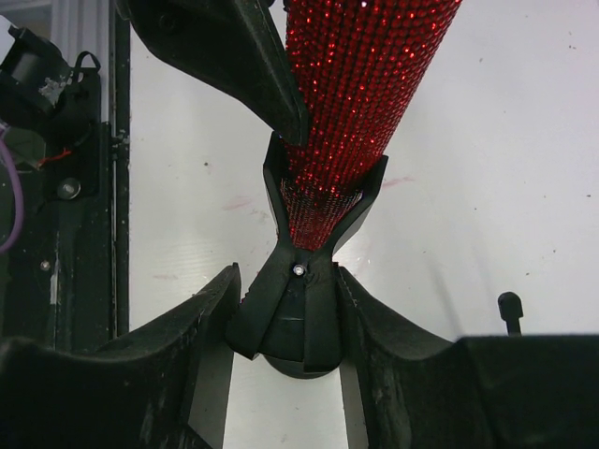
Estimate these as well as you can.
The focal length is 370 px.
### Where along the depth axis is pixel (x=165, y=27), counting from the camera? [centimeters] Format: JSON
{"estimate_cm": 13.1}

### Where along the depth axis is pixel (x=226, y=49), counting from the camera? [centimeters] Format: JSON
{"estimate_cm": 11.4}

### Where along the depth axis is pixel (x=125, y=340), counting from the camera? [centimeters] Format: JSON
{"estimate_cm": 7.9}

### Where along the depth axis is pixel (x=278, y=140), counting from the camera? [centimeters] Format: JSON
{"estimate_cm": 13.6}

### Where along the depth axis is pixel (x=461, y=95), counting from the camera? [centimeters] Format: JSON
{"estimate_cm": 50.0}

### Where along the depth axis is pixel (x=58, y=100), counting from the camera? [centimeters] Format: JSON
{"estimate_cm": 42.3}

